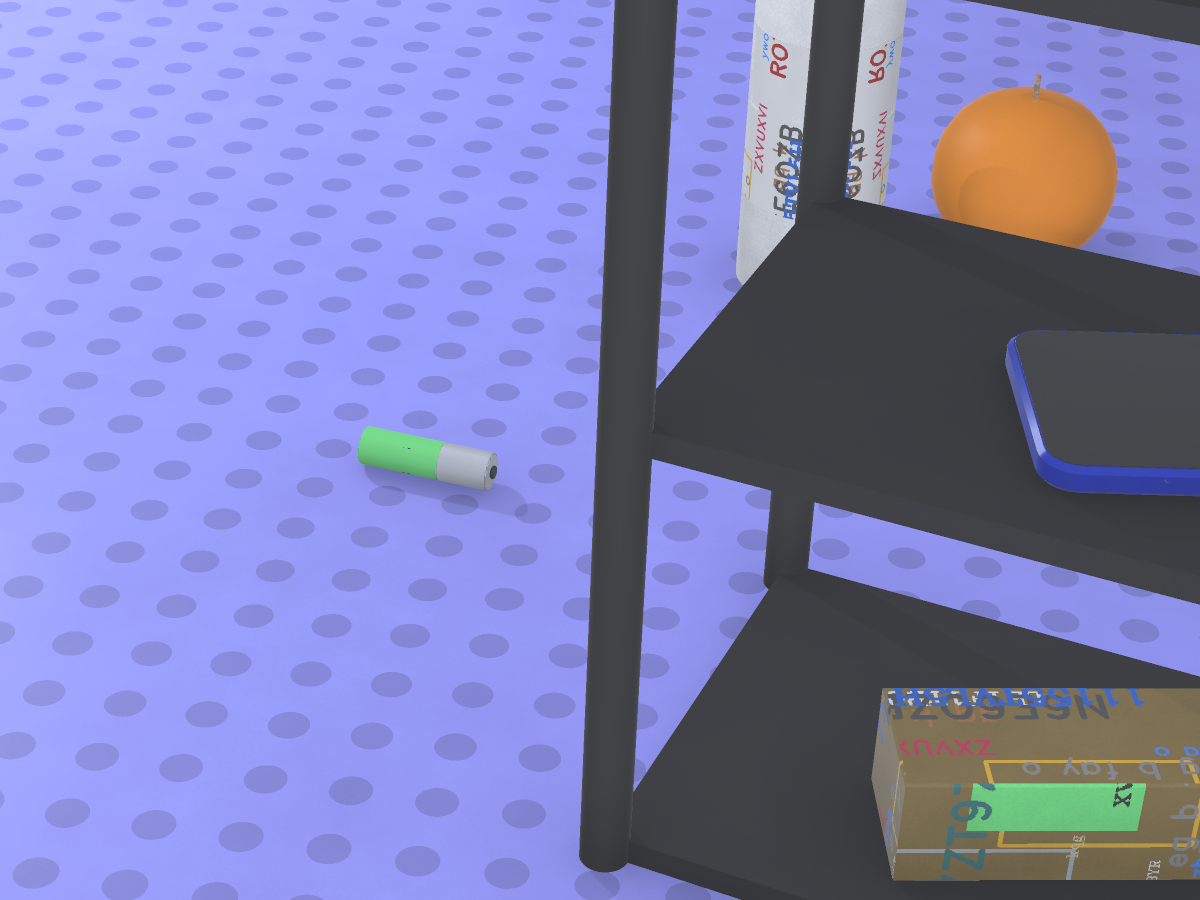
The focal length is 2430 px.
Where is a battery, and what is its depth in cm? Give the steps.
Pixel: (428, 458)
Opposite edges: (359, 443), (496, 473)
Apparent size = sqrt((496 - 359)^2 + (473 - 443)^2) = 140 px
Physical size ≈ 5.2 cm
Depth = focal length * physical size / apparent size = 2430 * 5.2 / 140 = 90.3 cm
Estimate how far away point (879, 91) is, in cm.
96.7
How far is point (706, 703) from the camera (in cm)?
77.2
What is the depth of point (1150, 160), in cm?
114.5
